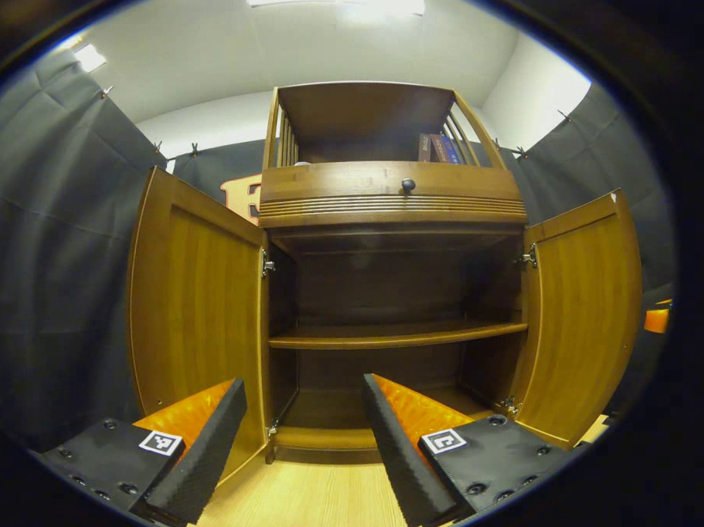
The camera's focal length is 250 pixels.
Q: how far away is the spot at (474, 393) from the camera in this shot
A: Roughly 61.3 cm.
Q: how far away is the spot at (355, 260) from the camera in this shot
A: Roughly 80.0 cm.
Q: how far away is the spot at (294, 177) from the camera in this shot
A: Roughly 48.1 cm.
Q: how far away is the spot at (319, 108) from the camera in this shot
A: Roughly 70.9 cm.
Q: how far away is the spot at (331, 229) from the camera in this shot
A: Roughly 46.3 cm.
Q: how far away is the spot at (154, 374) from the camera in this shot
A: Roughly 14.7 cm.
